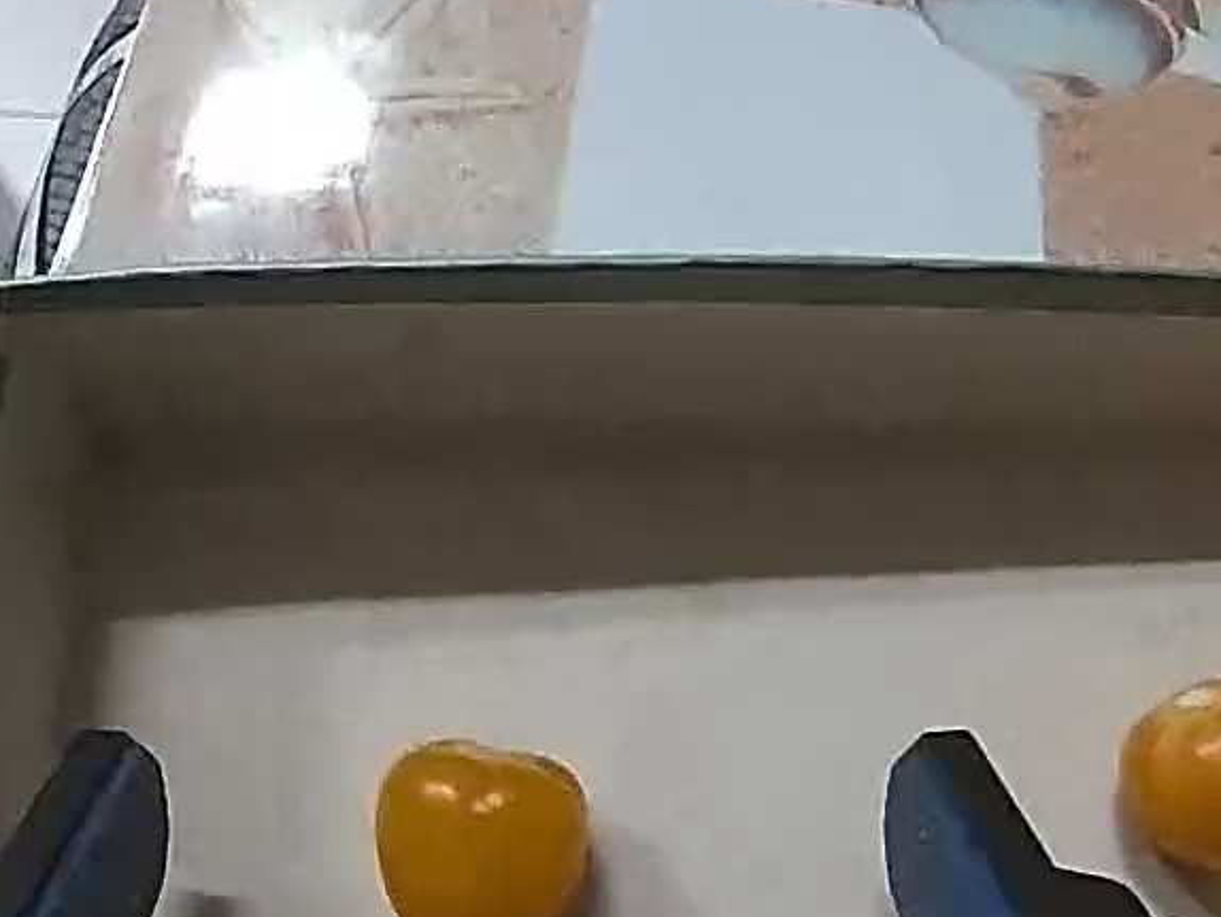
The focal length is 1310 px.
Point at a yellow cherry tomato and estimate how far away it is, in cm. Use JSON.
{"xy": [481, 832], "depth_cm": 12.0}
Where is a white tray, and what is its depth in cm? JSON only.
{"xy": [694, 535], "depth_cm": 14.7}
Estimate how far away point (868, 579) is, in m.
0.146
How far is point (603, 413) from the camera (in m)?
0.143
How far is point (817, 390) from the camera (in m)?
0.140
